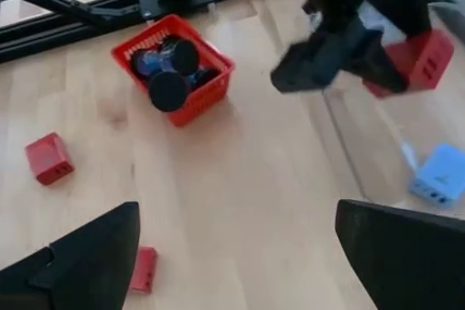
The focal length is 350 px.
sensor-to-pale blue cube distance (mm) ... 366
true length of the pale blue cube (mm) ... 64
